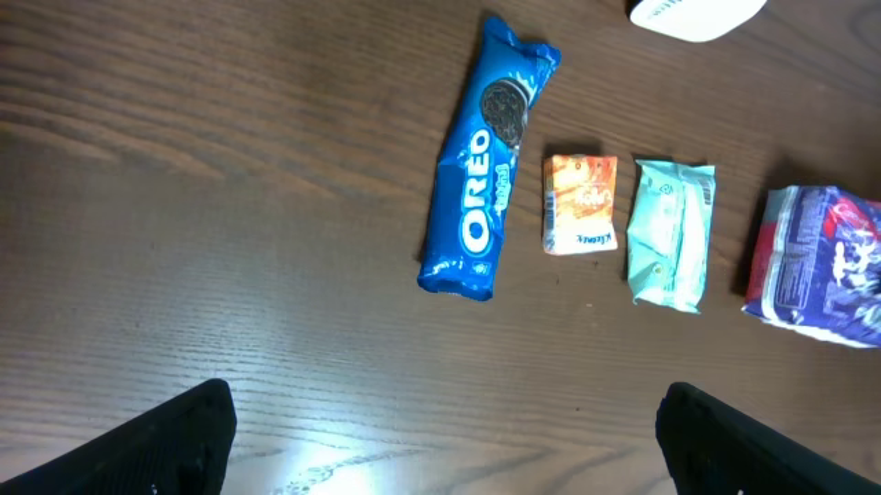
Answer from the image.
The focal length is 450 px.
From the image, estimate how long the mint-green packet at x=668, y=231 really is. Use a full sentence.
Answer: The span of the mint-green packet at x=668, y=231 along its longest direction is 116 mm.
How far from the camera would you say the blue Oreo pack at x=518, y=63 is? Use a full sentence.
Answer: The distance between the lens and the blue Oreo pack at x=518, y=63 is 310 mm.
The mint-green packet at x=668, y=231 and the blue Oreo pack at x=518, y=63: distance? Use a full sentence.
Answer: The distance separating the mint-green packet at x=668, y=231 and the blue Oreo pack at x=518, y=63 is roughly 180 mm.
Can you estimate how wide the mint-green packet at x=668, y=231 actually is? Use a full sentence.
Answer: Side to side, the width of the mint-green packet at x=668, y=231 is about 65 mm.
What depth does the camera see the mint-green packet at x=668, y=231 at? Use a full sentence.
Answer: Measured from the camera, the mint-green packet at x=668, y=231 is 360 mm away.
